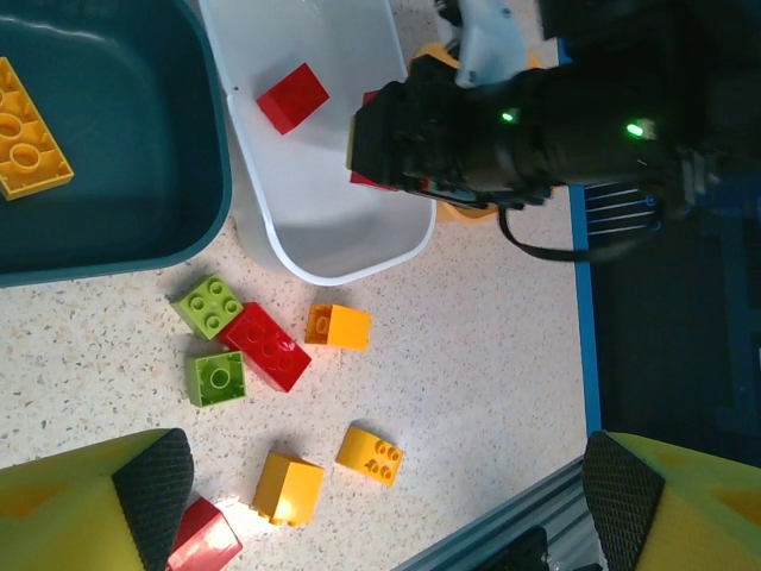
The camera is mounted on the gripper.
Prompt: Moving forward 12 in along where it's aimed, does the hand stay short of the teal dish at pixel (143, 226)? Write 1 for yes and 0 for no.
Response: 0

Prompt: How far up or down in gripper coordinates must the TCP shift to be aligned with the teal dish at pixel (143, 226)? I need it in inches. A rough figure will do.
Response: 1 in down

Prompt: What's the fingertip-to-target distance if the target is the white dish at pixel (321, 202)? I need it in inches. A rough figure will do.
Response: 12 in

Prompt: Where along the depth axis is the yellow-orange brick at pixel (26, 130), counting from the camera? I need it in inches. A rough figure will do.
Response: 9 in

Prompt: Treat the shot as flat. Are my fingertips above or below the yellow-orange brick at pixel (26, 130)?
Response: below

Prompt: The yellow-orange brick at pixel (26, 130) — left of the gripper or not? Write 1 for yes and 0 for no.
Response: 1

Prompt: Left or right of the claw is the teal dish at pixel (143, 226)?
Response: left

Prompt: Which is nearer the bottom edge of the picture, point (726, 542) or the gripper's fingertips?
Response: point (726, 542)

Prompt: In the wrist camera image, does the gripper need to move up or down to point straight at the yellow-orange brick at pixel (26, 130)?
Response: up

